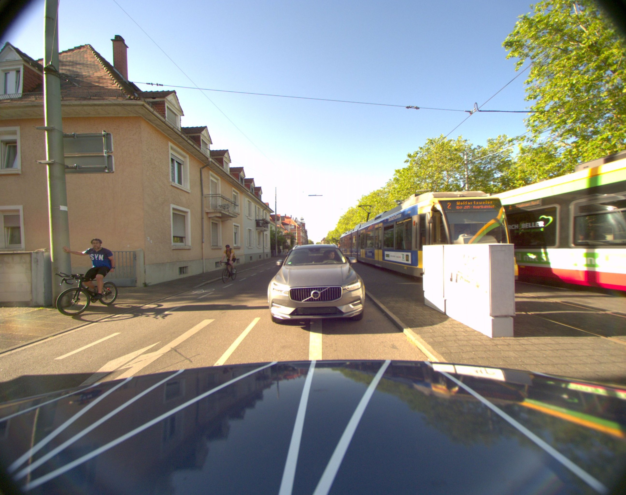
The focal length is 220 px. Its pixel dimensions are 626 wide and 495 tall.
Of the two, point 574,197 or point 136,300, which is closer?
point 574,197

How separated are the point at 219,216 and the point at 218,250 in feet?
9.40

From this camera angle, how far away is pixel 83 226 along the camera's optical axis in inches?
362

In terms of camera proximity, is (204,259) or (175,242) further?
(204,259)

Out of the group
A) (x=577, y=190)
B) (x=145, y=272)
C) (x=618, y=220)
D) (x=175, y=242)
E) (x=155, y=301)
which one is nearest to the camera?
(x=618, y=220)

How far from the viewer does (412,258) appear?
8.35m

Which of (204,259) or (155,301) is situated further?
(204,259)

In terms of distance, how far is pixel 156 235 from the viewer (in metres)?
10.0

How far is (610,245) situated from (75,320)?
13046 millimetres

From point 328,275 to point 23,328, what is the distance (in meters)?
6.85

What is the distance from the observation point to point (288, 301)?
3.84m

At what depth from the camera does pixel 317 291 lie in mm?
3848

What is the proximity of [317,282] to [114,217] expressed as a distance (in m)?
10.1

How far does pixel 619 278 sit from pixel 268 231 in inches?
1100

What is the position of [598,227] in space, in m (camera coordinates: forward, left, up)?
(5.37, -6.93, 0.55)

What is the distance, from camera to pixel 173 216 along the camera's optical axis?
11.5m

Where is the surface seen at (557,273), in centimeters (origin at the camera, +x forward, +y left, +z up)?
(627, -693, -68)

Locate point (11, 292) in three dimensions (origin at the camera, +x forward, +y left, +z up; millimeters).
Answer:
(5800, 7976, -1116)

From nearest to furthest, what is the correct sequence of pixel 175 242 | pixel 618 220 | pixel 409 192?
1. pixel 618 220
2. pixel 175 242
3. pixel 409 192

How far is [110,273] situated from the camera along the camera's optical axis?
6.31 meters

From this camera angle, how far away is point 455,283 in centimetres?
398

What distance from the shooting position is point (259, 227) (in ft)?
88.9

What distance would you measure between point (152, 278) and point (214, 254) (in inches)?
239
